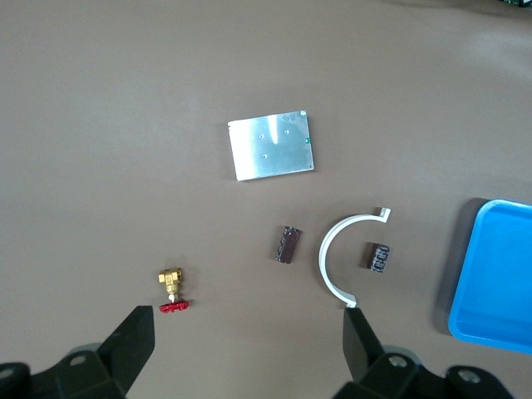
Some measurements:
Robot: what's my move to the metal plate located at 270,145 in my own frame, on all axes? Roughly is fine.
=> 1 in to the right, 5 in up, 15 in forward
